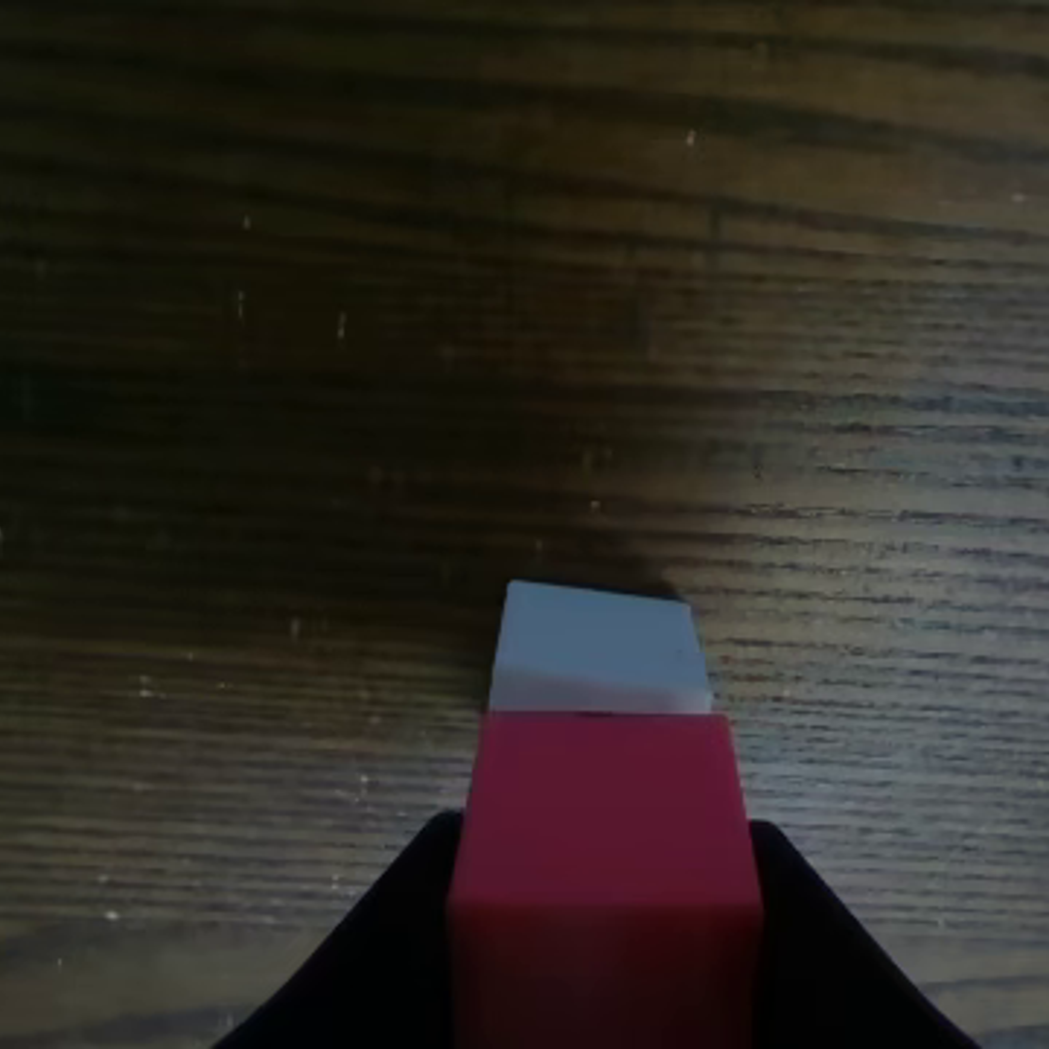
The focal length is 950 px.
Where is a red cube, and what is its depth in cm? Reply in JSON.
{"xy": [601, 887], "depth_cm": 7.8}
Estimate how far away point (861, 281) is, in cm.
12.2
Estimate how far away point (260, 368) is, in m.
0.12
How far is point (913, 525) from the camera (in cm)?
13.2
